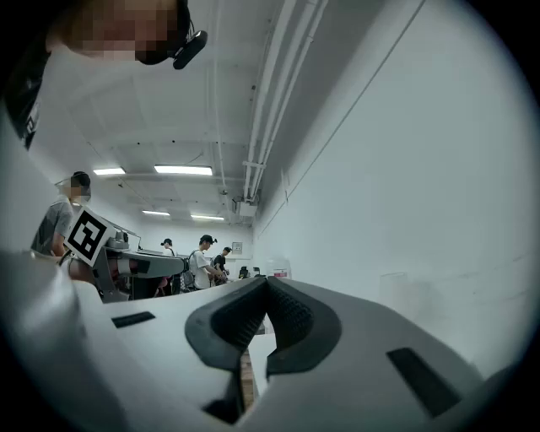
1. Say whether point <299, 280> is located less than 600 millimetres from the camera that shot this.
No
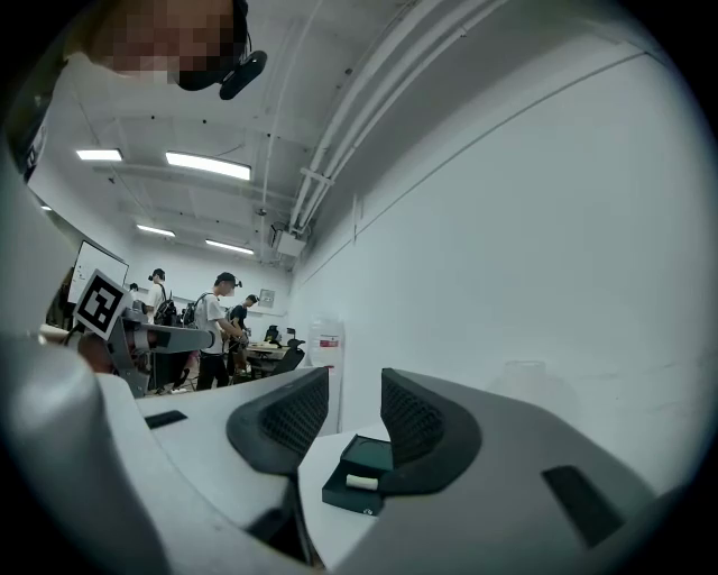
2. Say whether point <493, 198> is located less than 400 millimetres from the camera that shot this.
No
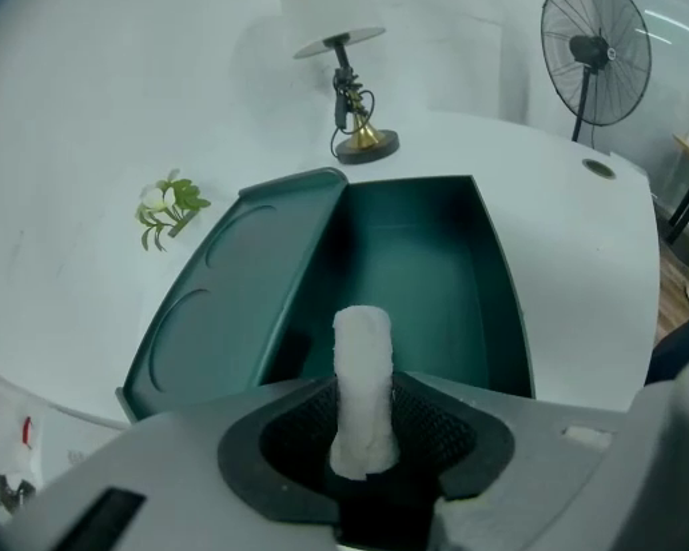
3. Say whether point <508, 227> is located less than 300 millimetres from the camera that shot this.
Yes
